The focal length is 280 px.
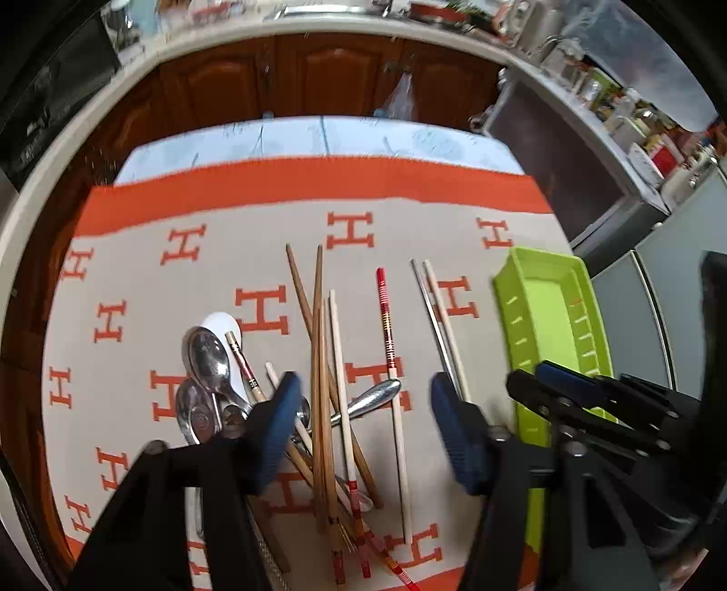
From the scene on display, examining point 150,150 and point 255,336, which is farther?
point 150,150

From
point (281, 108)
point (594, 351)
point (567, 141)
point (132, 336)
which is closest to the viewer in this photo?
point (132, 336)

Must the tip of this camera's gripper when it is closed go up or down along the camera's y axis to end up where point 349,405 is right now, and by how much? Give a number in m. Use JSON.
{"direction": "down", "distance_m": 0.039}

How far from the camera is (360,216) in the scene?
274 mm

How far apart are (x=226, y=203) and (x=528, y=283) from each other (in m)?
0.344

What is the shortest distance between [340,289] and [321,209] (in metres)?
0.093

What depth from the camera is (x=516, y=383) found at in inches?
5.87

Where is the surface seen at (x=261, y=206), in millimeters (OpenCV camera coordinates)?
(-105, -105, 264)

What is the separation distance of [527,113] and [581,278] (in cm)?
69.7

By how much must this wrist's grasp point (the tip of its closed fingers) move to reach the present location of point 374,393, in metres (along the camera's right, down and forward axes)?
(0.009, 0.030, 0.072)

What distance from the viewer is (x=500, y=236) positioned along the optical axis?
0.969 feet

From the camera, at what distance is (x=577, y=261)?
247 mm

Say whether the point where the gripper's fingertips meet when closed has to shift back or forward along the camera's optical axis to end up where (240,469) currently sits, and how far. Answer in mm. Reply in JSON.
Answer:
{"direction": "back", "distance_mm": 65}

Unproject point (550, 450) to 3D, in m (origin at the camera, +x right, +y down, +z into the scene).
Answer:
(0.060, 0.046, 0.065)

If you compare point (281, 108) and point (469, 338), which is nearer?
point (469, 338)

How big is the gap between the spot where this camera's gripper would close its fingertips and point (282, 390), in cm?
4.2

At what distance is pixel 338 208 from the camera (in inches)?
10.81

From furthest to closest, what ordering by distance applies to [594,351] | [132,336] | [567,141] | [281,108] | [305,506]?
1. [281,108]
2. [567,141]
3. [594,351]
4. [132,336]
5. [305,506]

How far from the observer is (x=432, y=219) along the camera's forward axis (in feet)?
0.940

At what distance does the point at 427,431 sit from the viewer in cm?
20.4

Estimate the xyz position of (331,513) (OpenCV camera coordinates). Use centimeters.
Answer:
(-2.1, 14.4, 15.6)

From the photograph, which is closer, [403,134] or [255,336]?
[255,336]

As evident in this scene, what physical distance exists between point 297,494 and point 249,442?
0.141 meters

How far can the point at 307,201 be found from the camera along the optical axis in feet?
0.897

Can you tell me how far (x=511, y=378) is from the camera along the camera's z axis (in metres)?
0.154

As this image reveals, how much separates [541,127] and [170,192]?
88.9 centimetres

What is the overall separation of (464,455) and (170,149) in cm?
49.2
